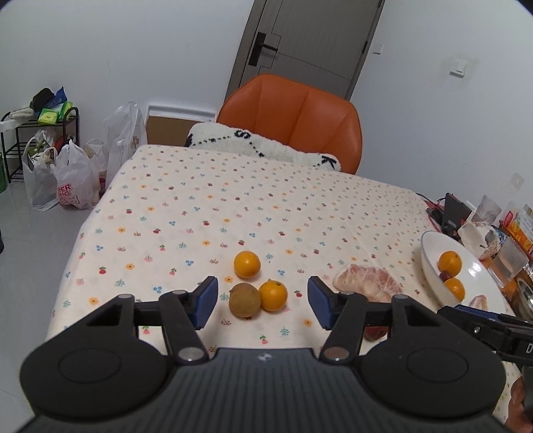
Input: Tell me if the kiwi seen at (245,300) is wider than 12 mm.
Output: yes
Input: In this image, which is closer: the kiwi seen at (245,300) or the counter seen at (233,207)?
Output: The kiwi is nearer.
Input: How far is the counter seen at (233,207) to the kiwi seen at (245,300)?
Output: My estimate is 6.2 in.
